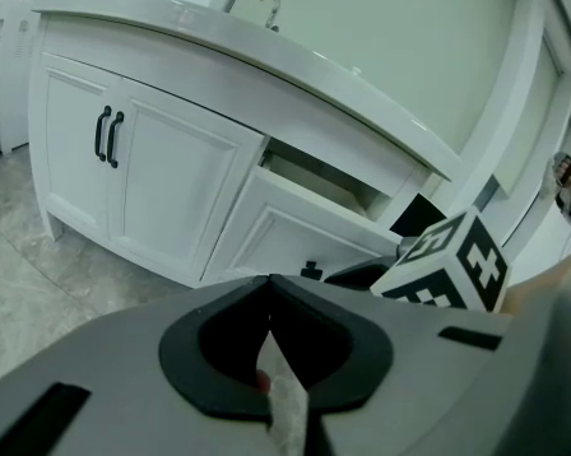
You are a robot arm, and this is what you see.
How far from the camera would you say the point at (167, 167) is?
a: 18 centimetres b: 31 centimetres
b
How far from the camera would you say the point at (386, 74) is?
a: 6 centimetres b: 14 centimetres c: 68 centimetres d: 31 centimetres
c
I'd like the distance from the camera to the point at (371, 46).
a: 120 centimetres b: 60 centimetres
b
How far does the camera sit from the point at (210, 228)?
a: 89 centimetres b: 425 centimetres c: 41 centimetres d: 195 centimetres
c
